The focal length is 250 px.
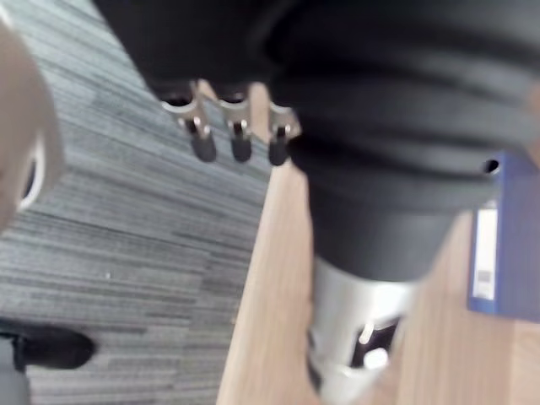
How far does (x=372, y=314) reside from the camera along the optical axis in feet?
0.278

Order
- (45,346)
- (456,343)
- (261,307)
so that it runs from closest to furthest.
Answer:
(456,343), (45,346), (261,307)

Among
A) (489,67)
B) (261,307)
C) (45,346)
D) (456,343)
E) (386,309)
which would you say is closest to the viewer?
(489,67)

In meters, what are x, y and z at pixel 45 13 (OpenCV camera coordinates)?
(-0.448, -0.380, 0.484)

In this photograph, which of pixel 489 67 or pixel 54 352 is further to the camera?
pixel 54 352

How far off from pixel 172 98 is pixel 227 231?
574 millimetres

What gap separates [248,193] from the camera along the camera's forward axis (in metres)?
0.701

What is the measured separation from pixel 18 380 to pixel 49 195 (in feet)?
1.041

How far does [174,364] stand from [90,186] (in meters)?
0.426

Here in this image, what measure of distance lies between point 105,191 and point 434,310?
0.614 m

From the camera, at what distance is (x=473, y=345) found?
39.0 cm

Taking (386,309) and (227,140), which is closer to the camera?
(386,309)

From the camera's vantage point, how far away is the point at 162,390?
56.1 cm

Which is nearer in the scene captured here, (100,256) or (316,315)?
(316,315)

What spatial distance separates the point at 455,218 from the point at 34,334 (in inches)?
25.05

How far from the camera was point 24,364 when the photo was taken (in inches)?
16.88

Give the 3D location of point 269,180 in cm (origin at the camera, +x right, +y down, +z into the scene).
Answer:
(-1.9, -8.4, 73.9)

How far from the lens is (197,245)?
0.618m

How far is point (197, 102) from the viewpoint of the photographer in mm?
119

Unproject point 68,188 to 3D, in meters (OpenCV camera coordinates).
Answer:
(-0.399, -0.039, 0.493)

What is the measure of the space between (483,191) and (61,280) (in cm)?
63.2

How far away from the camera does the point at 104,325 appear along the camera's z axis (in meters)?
0.512

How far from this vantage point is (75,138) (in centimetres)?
50.2
